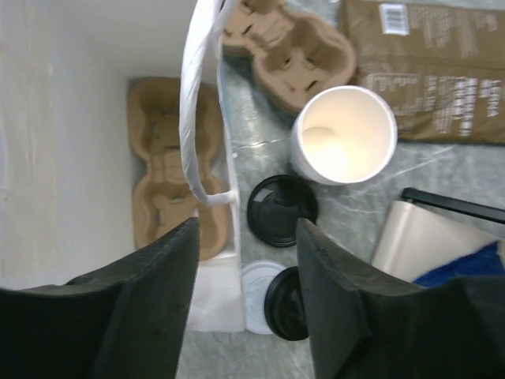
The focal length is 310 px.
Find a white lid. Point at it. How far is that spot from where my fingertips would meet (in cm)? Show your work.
Where the fingertips would meet: at (247, 226), depth: about 14.9 cm
White lid: at (258, 274), depth: about 38.5 cm
Ahead = object depth - fingertip depth = 38.5 - 14.9 = 23.6 cm
Right of the fingertips: about 0.5 cm
Down from the fingertips: about 8.9 cm
Straight-line distance = sqrt(ahead^2 + right^2 + down^2) = sqrt(23.6^2 + 0.5^2 + 8.9^2) = 25.2 cm
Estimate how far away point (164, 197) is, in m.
0.379
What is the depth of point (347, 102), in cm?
29.5
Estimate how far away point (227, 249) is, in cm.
38.6
